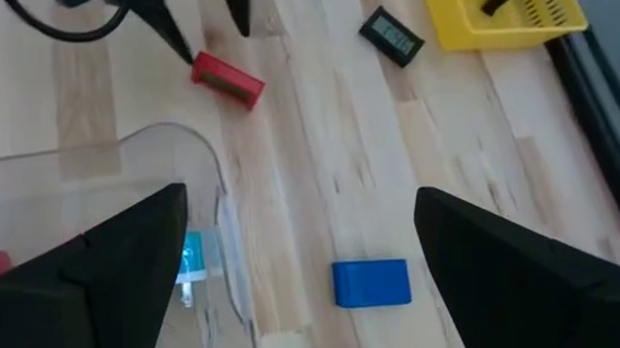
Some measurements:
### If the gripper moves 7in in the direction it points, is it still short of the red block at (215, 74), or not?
Yep

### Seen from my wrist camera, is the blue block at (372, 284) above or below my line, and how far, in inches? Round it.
down: 7

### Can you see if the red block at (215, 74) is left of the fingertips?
Yep

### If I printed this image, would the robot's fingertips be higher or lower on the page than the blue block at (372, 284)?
Higher

